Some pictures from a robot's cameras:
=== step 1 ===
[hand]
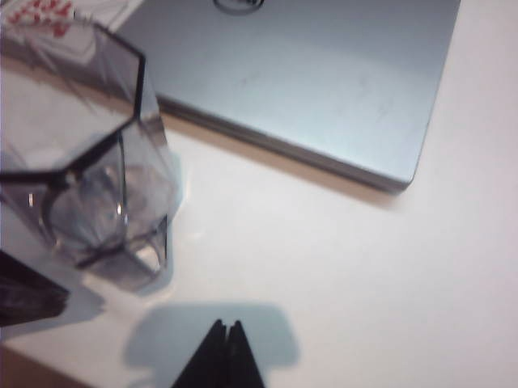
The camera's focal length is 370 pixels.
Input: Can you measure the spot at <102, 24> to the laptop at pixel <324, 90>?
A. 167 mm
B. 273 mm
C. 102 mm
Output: A. 167 mm
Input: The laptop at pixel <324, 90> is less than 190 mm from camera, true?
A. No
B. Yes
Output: A. No
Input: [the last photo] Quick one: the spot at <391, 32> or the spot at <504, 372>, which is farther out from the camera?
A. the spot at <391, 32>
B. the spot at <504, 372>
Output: A. the spot at <391, 32>
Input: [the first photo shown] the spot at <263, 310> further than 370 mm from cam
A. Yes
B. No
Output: B. No
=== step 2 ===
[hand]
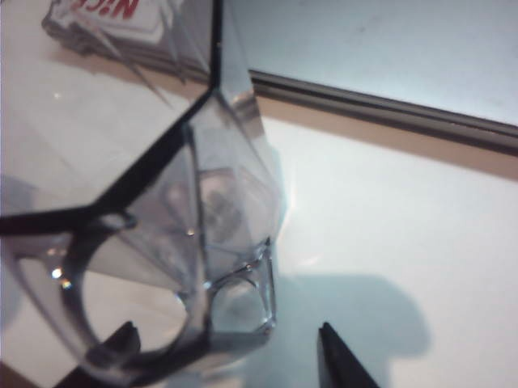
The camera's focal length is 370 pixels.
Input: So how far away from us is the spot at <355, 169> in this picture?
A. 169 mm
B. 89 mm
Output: A. 169 mm
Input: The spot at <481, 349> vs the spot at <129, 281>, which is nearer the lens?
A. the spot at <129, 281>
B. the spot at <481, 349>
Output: B. the spot at <481, 349>
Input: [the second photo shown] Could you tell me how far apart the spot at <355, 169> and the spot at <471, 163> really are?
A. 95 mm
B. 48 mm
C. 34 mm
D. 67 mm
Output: B. 48 mm
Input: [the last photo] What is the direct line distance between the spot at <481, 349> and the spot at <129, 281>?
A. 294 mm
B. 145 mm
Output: B. 145 mm
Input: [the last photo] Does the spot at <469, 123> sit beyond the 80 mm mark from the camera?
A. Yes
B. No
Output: A. Yes
